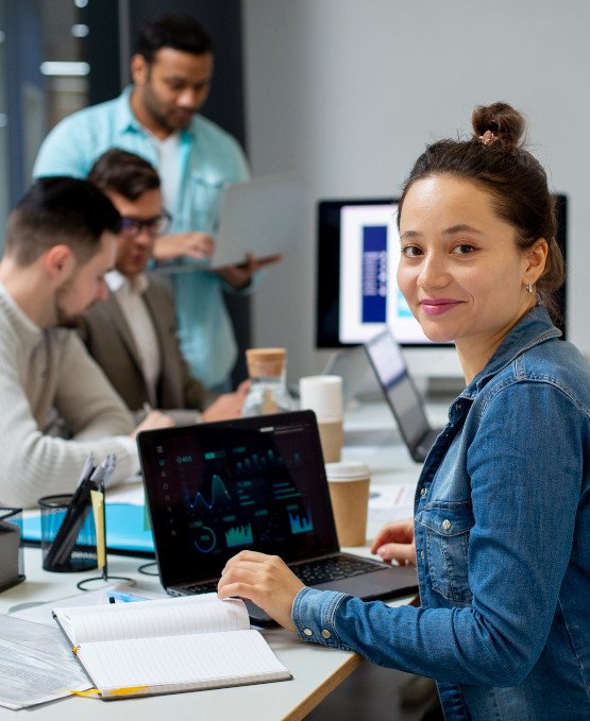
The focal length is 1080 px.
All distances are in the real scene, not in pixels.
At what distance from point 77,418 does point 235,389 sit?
196 cm

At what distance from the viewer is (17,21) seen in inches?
146

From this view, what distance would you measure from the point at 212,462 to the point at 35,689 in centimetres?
44

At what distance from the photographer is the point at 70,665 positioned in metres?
1.19

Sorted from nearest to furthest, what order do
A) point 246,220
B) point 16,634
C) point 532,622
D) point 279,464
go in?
point 532,622
point 16,634
point 279,464
point 246,220

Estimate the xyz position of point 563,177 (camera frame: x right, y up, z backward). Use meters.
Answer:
(0.96, 0.66, -3.86)

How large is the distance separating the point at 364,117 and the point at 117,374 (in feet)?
5.32

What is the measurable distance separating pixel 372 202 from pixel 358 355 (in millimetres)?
420

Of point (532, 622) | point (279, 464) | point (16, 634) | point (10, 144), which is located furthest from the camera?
point (10, 144)

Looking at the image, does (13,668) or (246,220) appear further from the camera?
(246,220)

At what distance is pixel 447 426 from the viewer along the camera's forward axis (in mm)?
1226

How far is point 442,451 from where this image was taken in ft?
4.06

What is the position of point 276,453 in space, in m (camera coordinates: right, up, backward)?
(-0.03, -0.13, -1.54)

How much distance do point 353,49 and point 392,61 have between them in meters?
0.16

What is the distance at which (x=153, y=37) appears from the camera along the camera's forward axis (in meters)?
3.44

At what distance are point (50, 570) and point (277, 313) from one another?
9.02ft

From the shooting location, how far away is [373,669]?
1.85 metres

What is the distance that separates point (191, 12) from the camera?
414 centimetres

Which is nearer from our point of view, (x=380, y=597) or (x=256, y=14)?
(x=380, y=597)

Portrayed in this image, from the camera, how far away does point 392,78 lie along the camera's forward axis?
13.1 feet

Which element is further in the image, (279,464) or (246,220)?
(246,220)

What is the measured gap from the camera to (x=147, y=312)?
10.6 ft

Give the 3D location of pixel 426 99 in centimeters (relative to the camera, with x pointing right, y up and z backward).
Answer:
(48, 96, -394)
